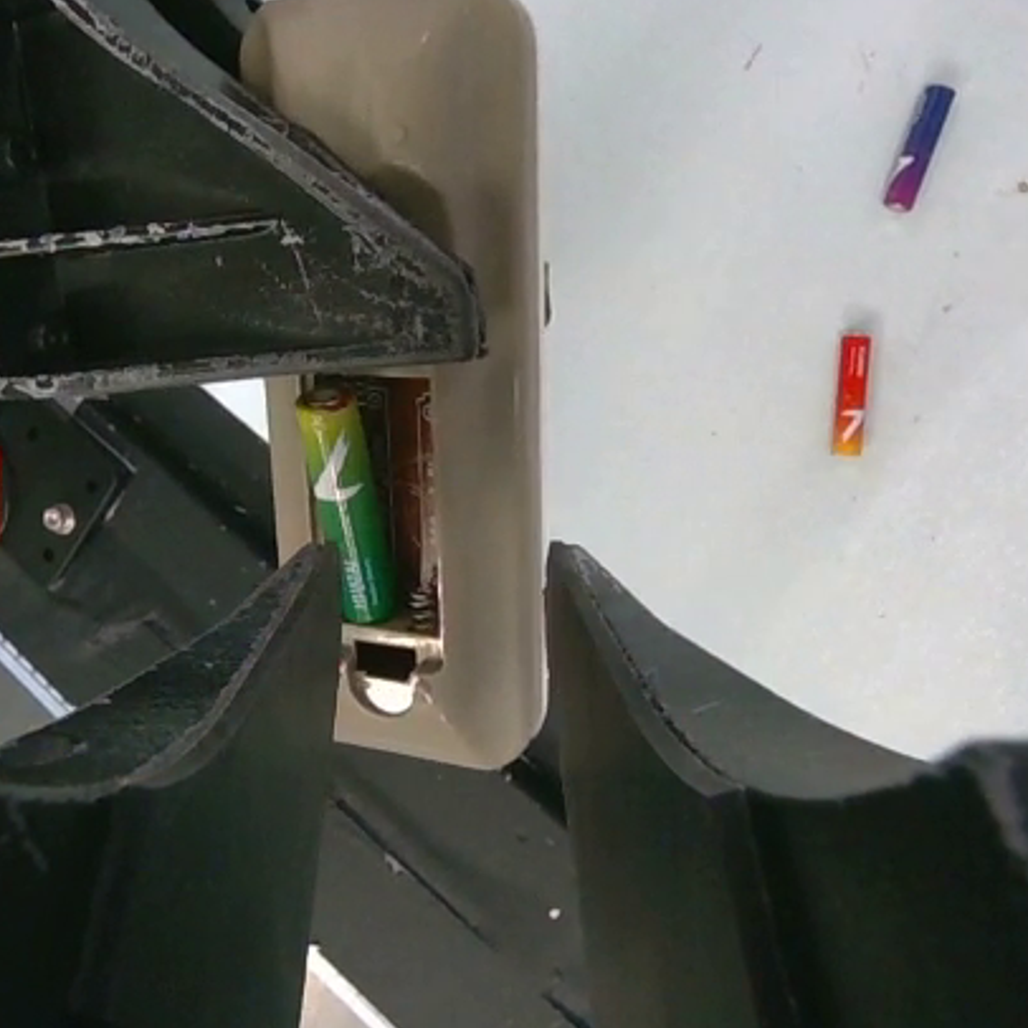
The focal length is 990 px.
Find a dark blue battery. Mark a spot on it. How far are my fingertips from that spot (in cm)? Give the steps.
Where the fingertips would meet: pixel (440, 564), depth ≈ 14.9 cm
Dark blue battery: pixel (935, 102), depth ≈ 33.9 cm
Forward = object depth − fingertip depth = 33.9 − 14.9 = 19.0 cm
Right of the fingertips ≈ 16.9 cm
Down from the fingertips ≈ -13.8 cm
Distance = √(forward² + right² + down²) = √(19.0² + 16.9² + (-13.8)²) = 28.9 cm
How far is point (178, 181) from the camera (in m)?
0.154
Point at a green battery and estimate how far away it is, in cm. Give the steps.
Location: (350, 520)
Edge pixels: (314, 512), (377, 496)
Apparent span = √((377 − 314)² + (512 − 496)²) = 65 px
Actual span ≈ 1.1 cm
Distance from the camera = focal length × actual span / apparent span = 990 × 1.1 / 65 = 16.8 cm
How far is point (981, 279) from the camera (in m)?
0.344
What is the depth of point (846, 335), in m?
0.354
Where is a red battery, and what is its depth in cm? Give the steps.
Location: (857, 345)
Edge pixels: (846, 455), (856, 334)
Apparent span = √((856 − 846)² + (455 − 334)²) = 121 px
Actual span ≈ 4.3 cm
Distance from the camera = focal length × actual span / apparent span = 990 × 4.3 / 121 = 35.2 cm
